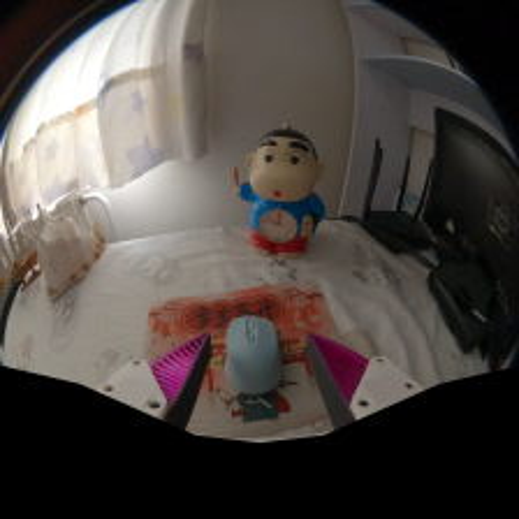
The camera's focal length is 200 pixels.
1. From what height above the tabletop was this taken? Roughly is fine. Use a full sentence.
The lens's height over the tabletop is 0.24 meters.
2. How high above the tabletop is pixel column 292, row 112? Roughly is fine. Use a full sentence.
Measured up from the tabletop, pixel column 292, row 112 is at 0.25 meters.
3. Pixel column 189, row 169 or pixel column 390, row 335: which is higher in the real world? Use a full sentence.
Of pixel column 189, row 169 and pixel column 390, row 335, pixel column 189, row 169 is higher.
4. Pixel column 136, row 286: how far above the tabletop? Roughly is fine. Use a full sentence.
Relative to the tabletop, the height of pixel column 136, row 286 is 0.00 meters.
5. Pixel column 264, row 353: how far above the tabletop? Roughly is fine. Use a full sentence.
Relative to the tabletop, the height of pixel column 264, row 353 is 0.04 meters.
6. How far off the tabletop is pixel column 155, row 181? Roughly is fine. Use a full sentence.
Relative to the tabletop, the height of pixel column 155, row 181 is 0.06 meters.
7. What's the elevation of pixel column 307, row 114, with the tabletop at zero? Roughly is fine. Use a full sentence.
Pixel column 307, row 114 is 0.25 meters above the tabletop.
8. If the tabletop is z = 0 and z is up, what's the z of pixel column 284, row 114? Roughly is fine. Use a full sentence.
Measured up from the tabletop, pixel column 284, row 114 is at 0.25 meters.
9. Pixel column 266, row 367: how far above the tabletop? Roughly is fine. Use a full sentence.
Measured up from the tabletop, pixel column 266, row 367 is at 0.03 meters.
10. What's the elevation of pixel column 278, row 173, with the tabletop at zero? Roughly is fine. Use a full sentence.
Pixel column 278, row 173 is 0.16 meters above the tabletop.
